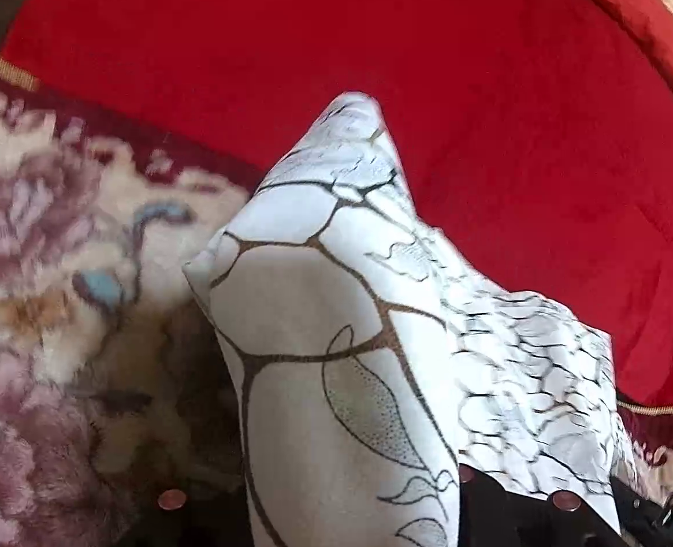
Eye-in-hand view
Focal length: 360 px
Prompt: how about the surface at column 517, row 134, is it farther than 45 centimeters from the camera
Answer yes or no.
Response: no

